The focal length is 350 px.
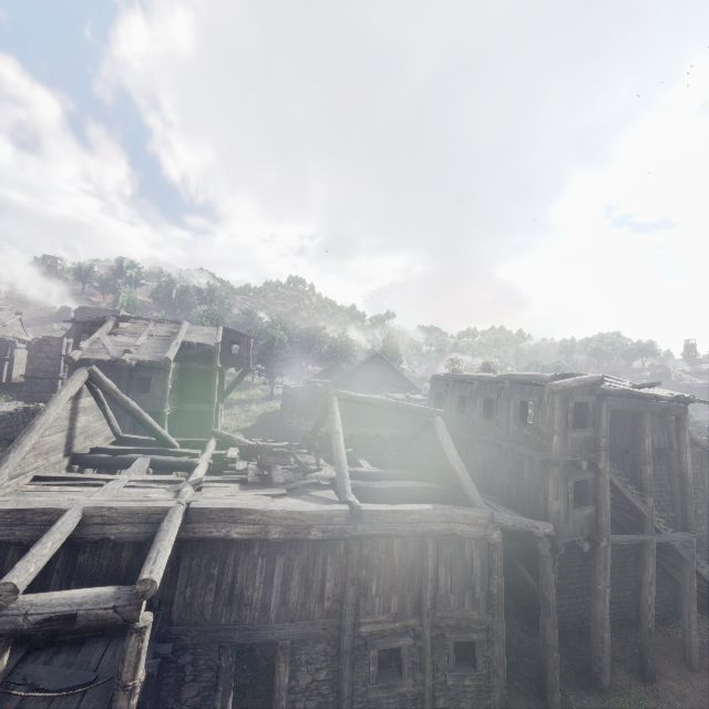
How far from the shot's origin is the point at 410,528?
10.6m

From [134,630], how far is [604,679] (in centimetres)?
1518

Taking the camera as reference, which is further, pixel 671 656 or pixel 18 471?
pixel 671 656

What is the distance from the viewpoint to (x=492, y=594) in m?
11.1

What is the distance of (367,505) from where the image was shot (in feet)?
35.0

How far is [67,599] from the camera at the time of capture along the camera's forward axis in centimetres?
658

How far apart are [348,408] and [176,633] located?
20881mm

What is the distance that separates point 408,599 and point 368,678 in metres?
2.24

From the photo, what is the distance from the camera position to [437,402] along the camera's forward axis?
20.9 meters

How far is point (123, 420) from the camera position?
2052 centimetres

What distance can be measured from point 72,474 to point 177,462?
3.29 metres

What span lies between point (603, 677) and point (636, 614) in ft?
18.2

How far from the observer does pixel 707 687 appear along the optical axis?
515 inches

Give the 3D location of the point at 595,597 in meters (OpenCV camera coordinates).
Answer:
(8.67, 8.75, 12.76)

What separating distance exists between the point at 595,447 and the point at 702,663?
10.2 meters

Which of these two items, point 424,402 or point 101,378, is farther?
point 424,402

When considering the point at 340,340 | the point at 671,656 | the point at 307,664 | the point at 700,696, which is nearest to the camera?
the point at 307,664

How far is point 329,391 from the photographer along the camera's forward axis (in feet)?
91.6

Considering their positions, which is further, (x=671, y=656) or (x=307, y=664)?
(x=671, y=656)

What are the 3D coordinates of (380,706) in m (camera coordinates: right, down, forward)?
(0.73, 9.84, 9.92)

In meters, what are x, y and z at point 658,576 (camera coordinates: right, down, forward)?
(14.13, 10.32, 16.47)

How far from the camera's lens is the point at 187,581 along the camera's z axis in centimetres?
898

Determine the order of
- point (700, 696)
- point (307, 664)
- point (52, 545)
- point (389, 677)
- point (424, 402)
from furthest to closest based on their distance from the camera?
point (424, 402), point (700, 696), point (389, 677), point (307, 664), point (52, 545)
